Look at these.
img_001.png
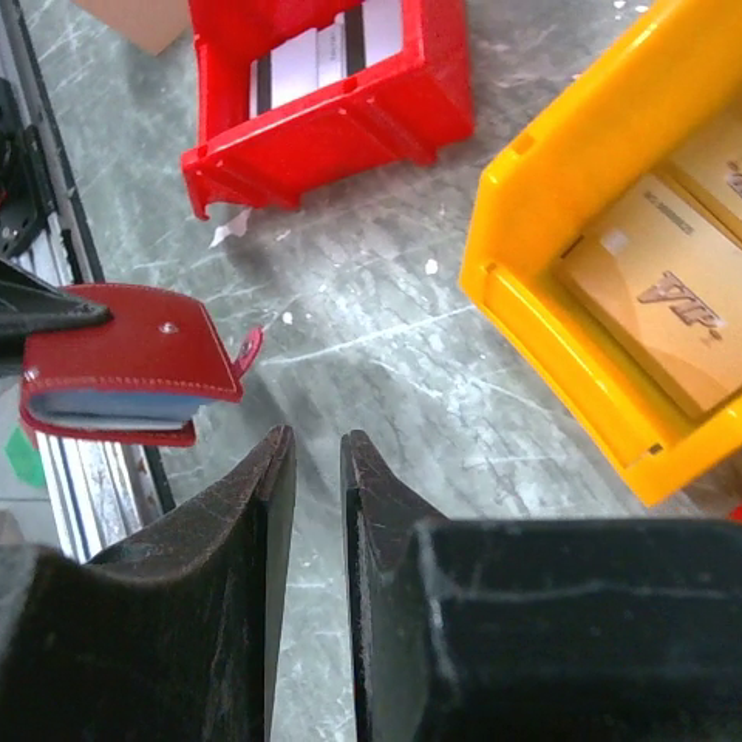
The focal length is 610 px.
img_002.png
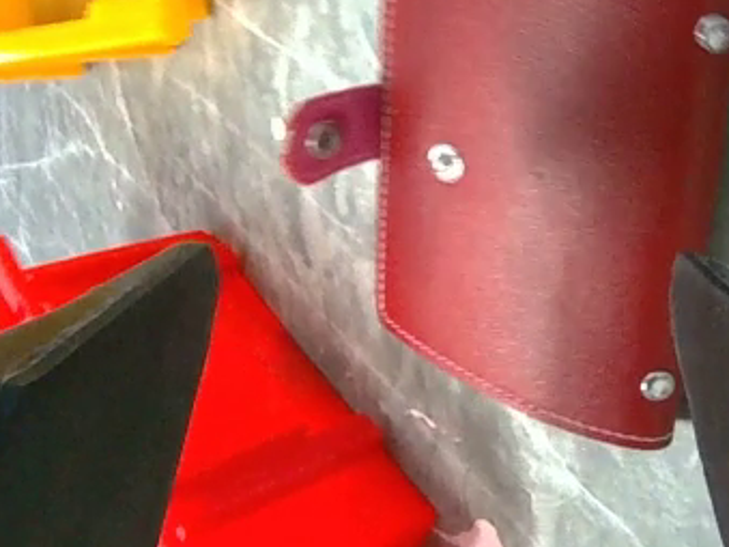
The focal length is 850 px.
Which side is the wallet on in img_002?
right
